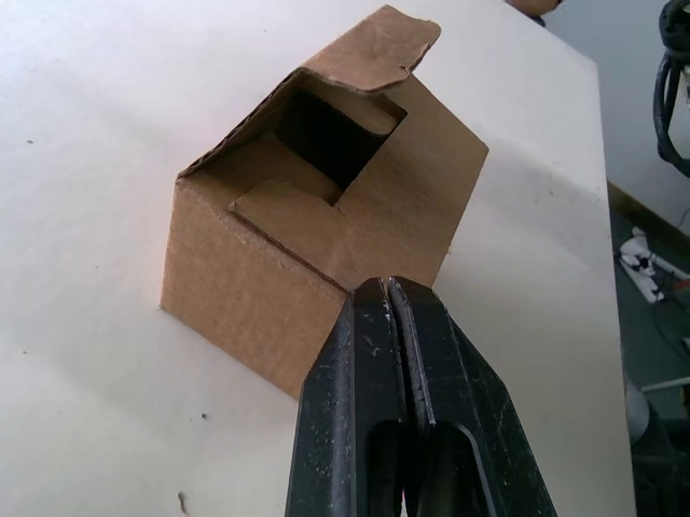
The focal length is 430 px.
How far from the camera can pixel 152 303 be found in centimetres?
13.7

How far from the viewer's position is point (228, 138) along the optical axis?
10.1 cm

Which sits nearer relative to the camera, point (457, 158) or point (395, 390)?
point (395, 390)

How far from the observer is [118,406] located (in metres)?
0.119

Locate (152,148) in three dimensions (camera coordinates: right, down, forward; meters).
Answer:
(-0.081, -0.045, 0.177)

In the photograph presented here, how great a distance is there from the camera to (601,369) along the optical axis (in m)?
0.219

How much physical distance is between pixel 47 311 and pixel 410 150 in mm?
125

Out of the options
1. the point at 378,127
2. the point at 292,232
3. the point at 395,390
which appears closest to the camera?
the point at 395,390

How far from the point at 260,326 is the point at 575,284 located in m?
0.208

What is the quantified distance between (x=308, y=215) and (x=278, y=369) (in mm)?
50

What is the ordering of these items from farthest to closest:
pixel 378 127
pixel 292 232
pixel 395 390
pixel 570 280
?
pixel 570 280
pixel 378 127
pixel 292 232
pixel 395 390

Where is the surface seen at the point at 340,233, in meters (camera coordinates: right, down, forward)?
(-0.002, -0.006, 0.110)

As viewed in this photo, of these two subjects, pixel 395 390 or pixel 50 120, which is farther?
pixel 50 120

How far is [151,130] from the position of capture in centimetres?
18.1

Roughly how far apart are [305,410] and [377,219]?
6.9 cm

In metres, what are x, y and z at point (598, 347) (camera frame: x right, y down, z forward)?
(0.137, 0.049, 0.228)

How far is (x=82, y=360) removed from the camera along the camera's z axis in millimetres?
121

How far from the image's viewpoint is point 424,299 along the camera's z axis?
0.077 m

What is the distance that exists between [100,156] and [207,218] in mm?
94

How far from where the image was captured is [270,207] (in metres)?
0.104

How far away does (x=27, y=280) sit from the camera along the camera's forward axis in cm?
12.8

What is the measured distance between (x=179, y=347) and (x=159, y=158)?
0.085 m

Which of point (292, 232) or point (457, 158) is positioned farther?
point (457, 158)
